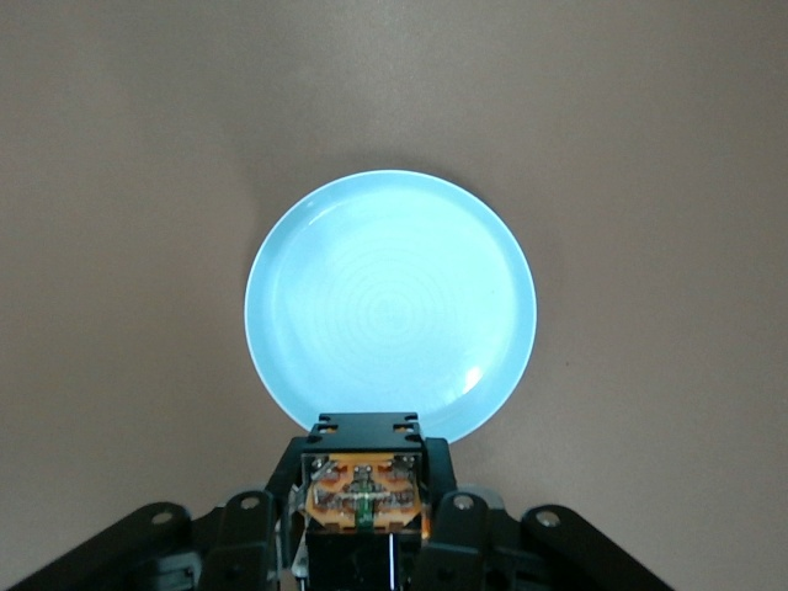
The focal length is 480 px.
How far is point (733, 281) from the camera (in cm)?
32.2
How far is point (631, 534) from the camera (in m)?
0.356
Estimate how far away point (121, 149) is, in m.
0.302
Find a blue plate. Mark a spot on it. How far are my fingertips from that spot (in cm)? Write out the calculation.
Where the fingertips would meet: pixel (368, 481), depth ≈ 16.4 cm
Blue plate: pixel (392, 298), depth ≈ 31.7 cm
Forward = object depth − fingertip depth = 31.7 − 16.4 = 15.3 cm
Right of the fingertips ≈ 0.6 cm
Down from the fingertips ≈ -6.4 cm
Total distance = √(forward² + right² + down²) = √(15.3² + 0.6² + (-6.4)²) = 16.6 cm
